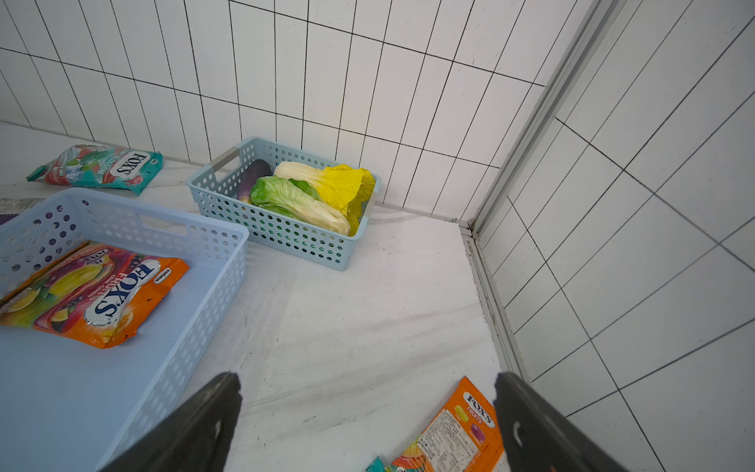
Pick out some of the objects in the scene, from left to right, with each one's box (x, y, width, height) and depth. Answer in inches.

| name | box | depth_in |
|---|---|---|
| orange candy bag | [0, 242, 189, 106] | 12.4 |
| light blue plastic basket | [0, 189, 249, 282] | 10.3 |
| teal candy bag | [27, 144, 136, 51] | 19.0 |
| light blue plastic basket | [187, 138, 194, 133] | 16.4 |
| purple eggplant | [236, 159, 37, 45] | 21.2 |
| green cabbage | [250, 176, 100, 59] | 17.2 |
| orange candy bag | [367, 377, 137, 95] | 12.3 |

